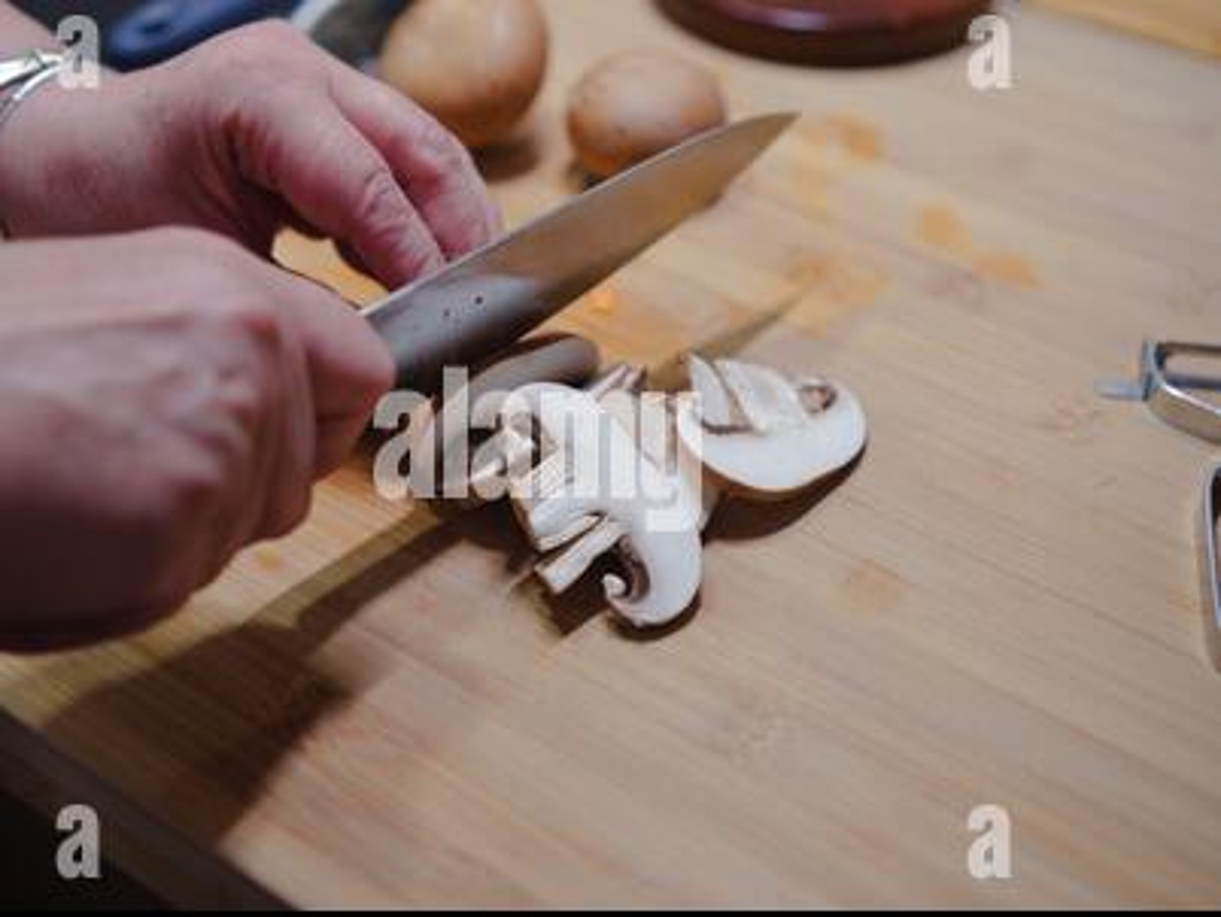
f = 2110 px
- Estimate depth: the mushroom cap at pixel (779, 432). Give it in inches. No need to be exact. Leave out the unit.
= 24
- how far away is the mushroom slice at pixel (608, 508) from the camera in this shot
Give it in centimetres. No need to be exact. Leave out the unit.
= 59
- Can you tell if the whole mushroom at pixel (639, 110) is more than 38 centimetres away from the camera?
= Yes
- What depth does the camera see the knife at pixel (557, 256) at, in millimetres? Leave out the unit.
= 620
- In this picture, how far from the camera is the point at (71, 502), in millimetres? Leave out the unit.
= 480
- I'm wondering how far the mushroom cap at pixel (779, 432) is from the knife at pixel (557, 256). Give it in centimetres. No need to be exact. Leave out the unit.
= 8
